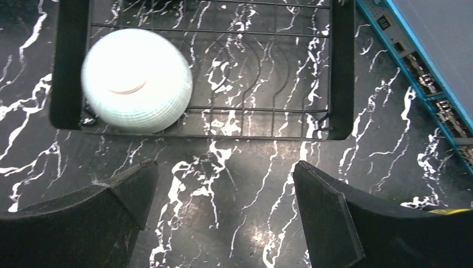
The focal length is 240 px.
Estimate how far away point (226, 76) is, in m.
0.300
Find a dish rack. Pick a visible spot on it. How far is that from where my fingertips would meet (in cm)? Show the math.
Where the fingertips would meet: at (224, 165), depth ≈ 14.9 cm
Dish rack: at (266, 49), depth ≈ 30.6 cm
Forward = object depth − fingertip depth = 30.6 − 14.9 = 15.7 cm
Right of the fingertips ≈ 4.6 cm
Down from the fingertips ≈ -12.7 cm
Total distance = √(forward² + right² + down²) = √(15.7² + 4.6² + (-12.7)²) = 20.7 cm
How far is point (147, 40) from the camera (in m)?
0.222
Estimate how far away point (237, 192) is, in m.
0.295
